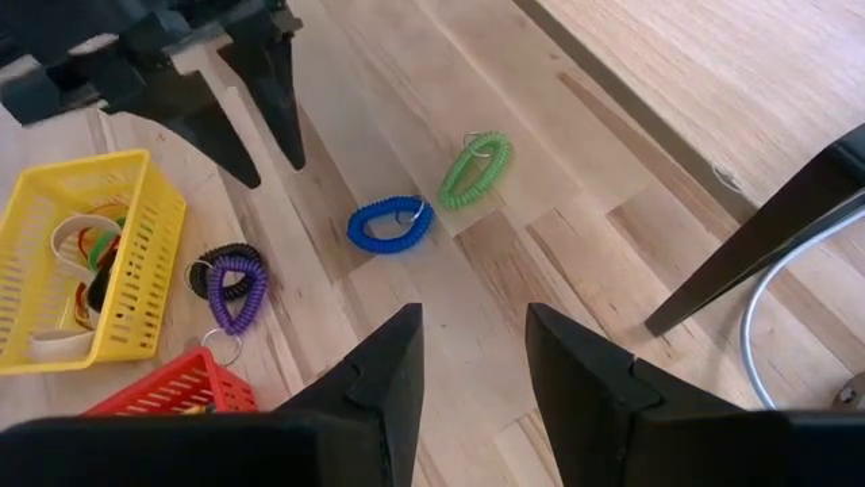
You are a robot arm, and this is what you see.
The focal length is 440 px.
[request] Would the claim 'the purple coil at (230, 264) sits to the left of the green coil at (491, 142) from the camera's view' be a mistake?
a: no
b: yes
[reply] a
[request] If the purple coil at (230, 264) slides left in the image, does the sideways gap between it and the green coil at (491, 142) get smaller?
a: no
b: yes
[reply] a
